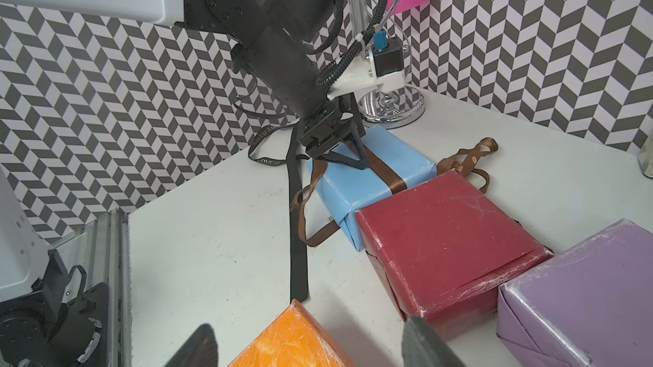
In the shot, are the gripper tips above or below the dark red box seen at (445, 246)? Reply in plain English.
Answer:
In the shot, the gripper tips are below the dark red box seen at (445, 246).
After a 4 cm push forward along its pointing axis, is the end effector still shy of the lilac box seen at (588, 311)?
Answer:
yep
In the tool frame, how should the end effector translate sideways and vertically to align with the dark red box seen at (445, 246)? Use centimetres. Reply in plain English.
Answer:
Aligning the claw with the dark red box seen at (445, 246) in the tool frame takes 14.9 cm to the right and 9.8 cm down.
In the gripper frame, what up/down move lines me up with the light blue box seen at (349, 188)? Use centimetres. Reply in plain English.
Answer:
The up/down offset of the light blue box seen at (349, 188) from the tool axis, in gripper coordinates, is 9.7 cm down.
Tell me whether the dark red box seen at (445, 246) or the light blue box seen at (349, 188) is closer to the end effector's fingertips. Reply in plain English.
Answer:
Between the light blue box seen at (349, 188) and the dark red box seen at (445, 246), the end-of-arm tool is nearest to the dark red box.
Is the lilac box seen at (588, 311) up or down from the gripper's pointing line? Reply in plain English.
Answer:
In the gripper's own frame, pointing straight at the lilac box seen at (588, 311) requires the gripper to move down.
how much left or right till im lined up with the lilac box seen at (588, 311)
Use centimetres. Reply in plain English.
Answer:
The horizontal offset in the image from the tool tip to the lilac box seen at (588, 311) is 21.8 cm to the right.
